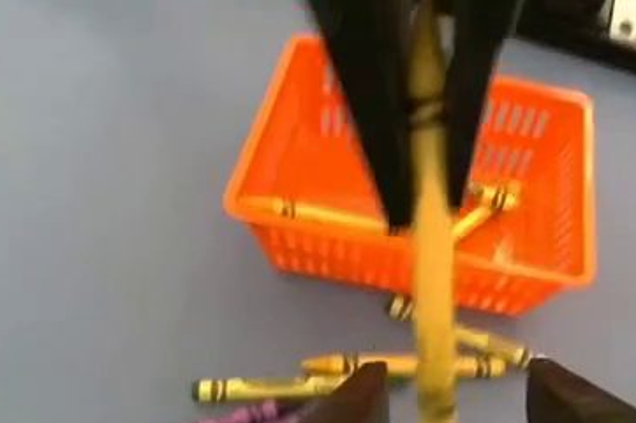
Input: the depth at the orange tray at (547, 159)?
Output: 0.302 m
Input: How much left-right adjustment before the fingers are lined up with the orange tray at (547, 159)?
Output: 0.067 m to the right
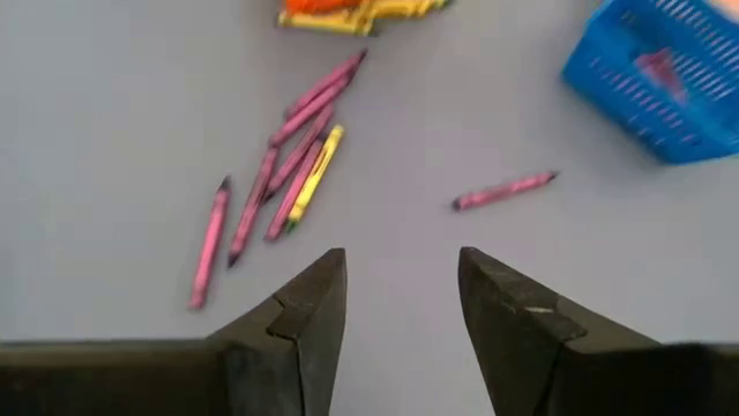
Input: the depth at the single purple crayon?
Output: 0.288 m
Input: How much left-right adjustment before the fingers are lined up with the single purple crayon?
Output: 0.092 m to the right
